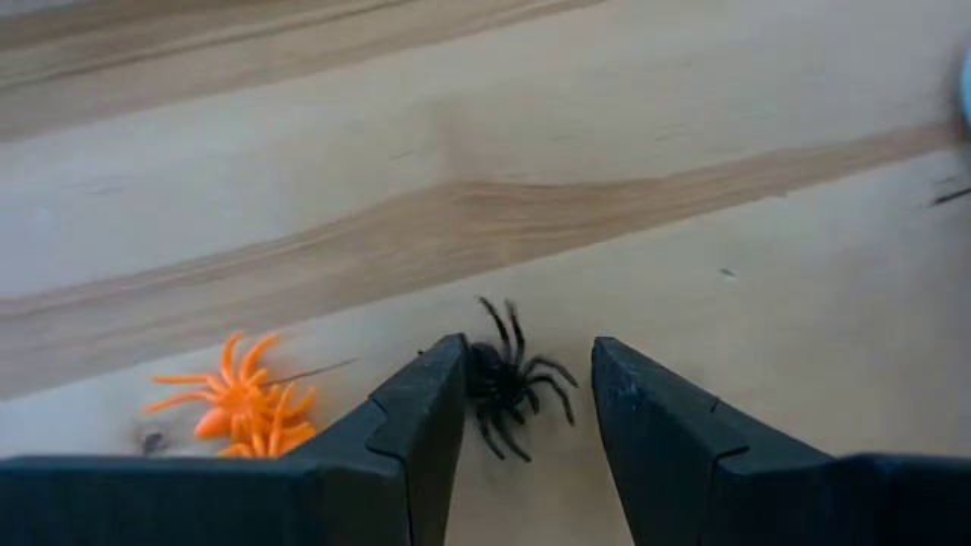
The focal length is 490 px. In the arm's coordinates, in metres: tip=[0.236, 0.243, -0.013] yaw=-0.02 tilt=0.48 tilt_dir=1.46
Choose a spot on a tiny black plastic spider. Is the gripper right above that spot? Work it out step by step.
Tiny black plastic spider: pixel (501, 379)
Spot straight below the gripper: (534, 362)
Gap right in the picture: about -0.008 m
Gap up in the picture: about -0.004 m
Picture right, in the arm's axes = (cos(yaw), sin(yaw)) = (cos(-0.02), sin(-0.02)) = (1.000, -0.020)
Picture up, in the arm's axes = (-sin(yaw), cos(yaw)) = (0.020, 1.000)
Move = gap right * picture right + gap up * picture up = -0.008 * (1.000, -0.020) + (-0.004) * (0.020, 1.000) = (-0.008, -0.004) m
New position = tip + move = (0.236, 0.243) + (-0.008, -0.004) = (0.228, 0.239) m
Distance to move = sqrt((-0.008)^2 + (-0.004)^2) = 0.009 m
Lined up (within 0.02 m)? 0.009 < 0.02, so yes
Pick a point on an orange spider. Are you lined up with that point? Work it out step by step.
Orange spider: pixel (237, 396)
Spot straight below the gripper: (534, 362)
Gap right in the picture: about -0.063 m
Gap up in the picture: about -0.007 m
Picture right, in the arm's axes = (cos(yaw), sin(yaw)) = (cos(-0.02), sin(-0.02)) = (1.000, -0.020)
Picture up, in the arm's axes = (-sin(yaw), cos(yaw)) = (0.020, 1.000)
Move = gap right * picture right + gap up * picture up = -0.063 * (1.000, -0.020) + (-0.007) * (0.020, 1.000) = (-0.063, -0.006) m
New position = tip + move = (0.236, 0.243) + (-0.063, -0.006) = (0.173, 0.237) m
Distance to move = sqrt((-0.063)^2 + (-0.006)^2) = 0.063 m
Lined up (within 0.02 m)? 0.063 >= 0.02, so no
